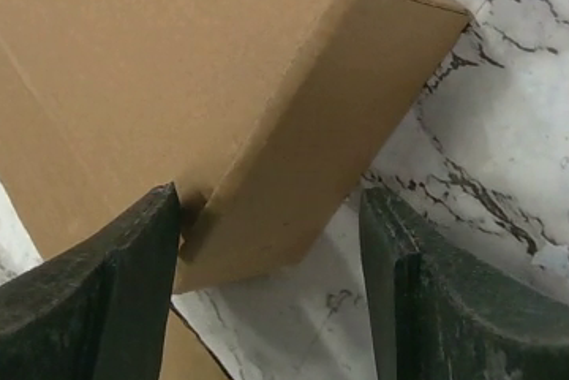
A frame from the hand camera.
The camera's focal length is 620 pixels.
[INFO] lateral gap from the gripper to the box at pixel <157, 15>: left by 0.027 m
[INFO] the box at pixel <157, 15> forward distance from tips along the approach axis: 0.035 m
